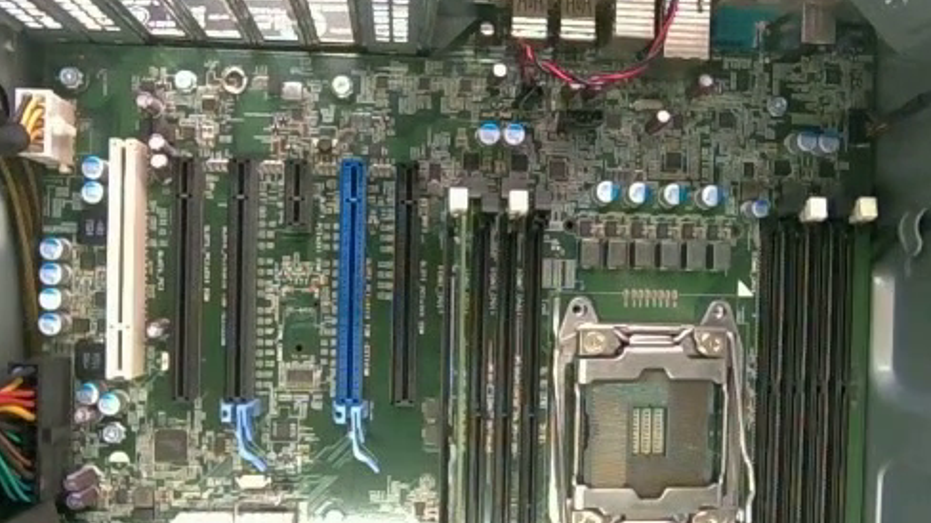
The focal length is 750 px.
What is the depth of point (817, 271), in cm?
29.7
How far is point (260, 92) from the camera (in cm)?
28.5
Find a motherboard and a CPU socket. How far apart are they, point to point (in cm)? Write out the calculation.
Motherboard: at (397, 310), depth ≈ 28.8 cm
CPU socket: at (651, 462), depth ≈ 29.5 cm
Gap in the image plane ≈ 11.6 cm
Depth gap = 29.5 - 28.8 = 0.7 cm
Total distance = √(gap in the image plane² + depth gap²) = √(11.6² + 0.7²) = 11.6 cm
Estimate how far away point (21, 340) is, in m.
0.28
